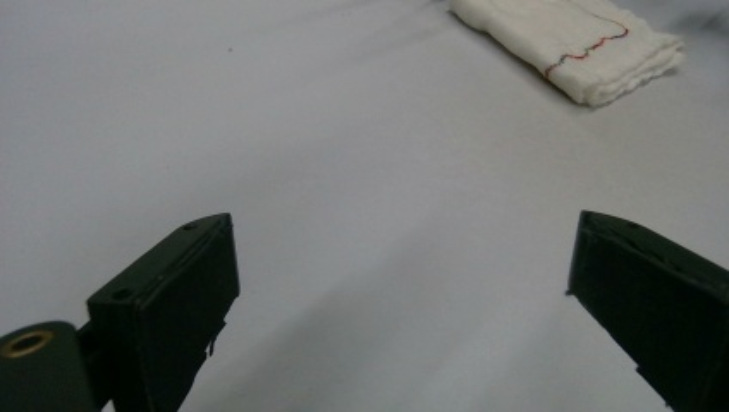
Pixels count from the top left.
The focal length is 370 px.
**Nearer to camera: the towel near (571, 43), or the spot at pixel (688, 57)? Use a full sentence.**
In the depth comparison of the towel near (571, 43) and the spot at pixel (688, 57), the closer one is the towel near (571, 43).

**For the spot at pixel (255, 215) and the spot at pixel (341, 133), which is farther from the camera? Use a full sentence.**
Of the spot at pixel (255, 215) and the spot at pixel (341, 133), the one farther from the camera is the spot at pixel (341, 133).

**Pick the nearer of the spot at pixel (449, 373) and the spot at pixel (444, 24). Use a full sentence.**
Comparing the spot at pixel (449, 373) with the spot at pixel (444, 24), the nearer to the camera is the spot at pixel (449, 373).

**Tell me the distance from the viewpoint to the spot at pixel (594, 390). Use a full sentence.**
The spot at pixel (594, 390) is at a depth of 136 millimeters.

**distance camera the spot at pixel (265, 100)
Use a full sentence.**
The spot at pixel (265, 100) is at a depth of 212 millimeters.

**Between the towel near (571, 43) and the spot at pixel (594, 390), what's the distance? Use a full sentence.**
The segment joining the towel near (571, 43) and the spot at pixel (594, 390) has a length of 233 millimeters.

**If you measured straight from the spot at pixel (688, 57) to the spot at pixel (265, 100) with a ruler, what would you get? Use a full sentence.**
The distance of the spot at pixel (688, 57) from the spot at pixel (265, 100) is about 347 millimeters.

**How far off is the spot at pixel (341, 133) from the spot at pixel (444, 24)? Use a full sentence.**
The distance of the spot at pixel (444, 24) from the spot at pixel (341, 133) is about 156 millimeters.

